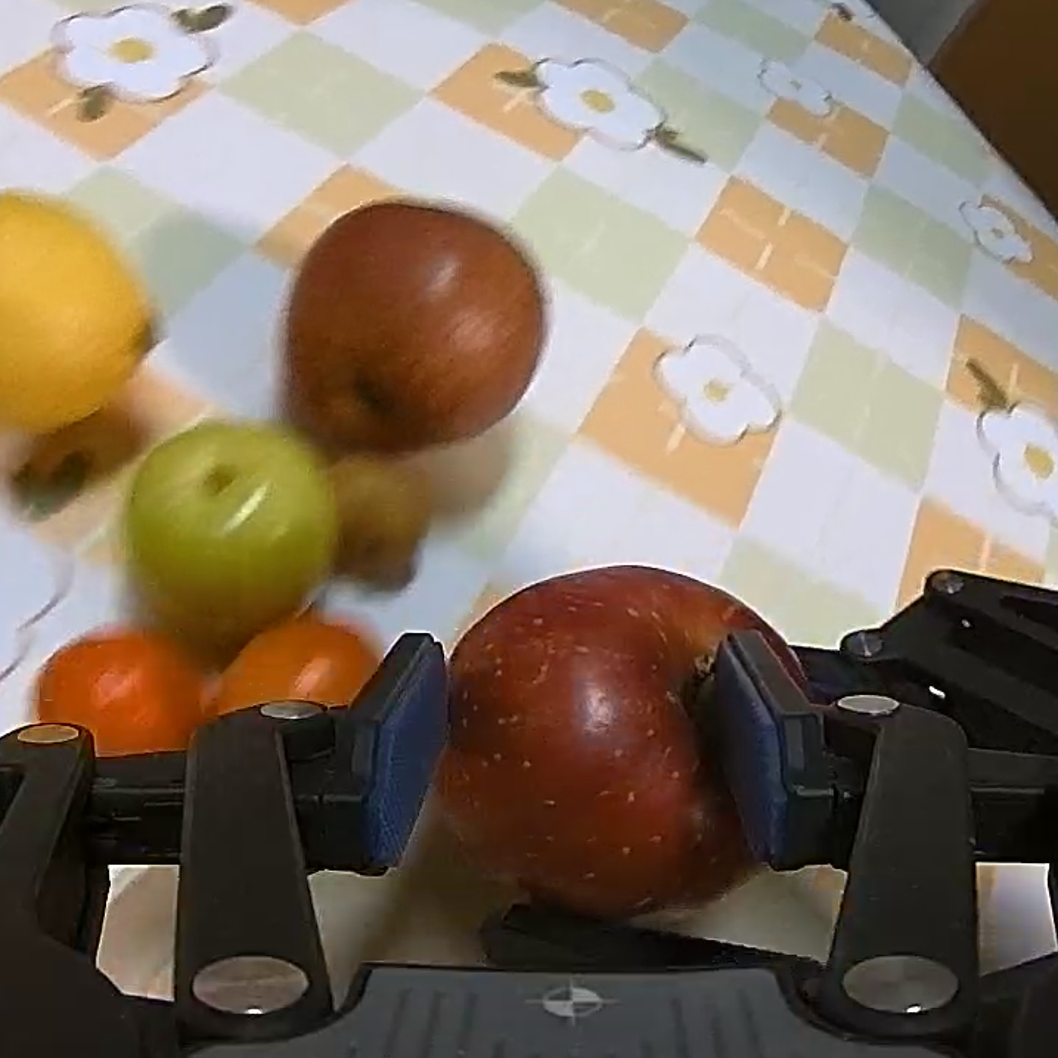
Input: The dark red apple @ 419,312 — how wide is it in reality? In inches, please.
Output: 2.5
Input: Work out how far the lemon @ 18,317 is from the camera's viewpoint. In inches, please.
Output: 8.7
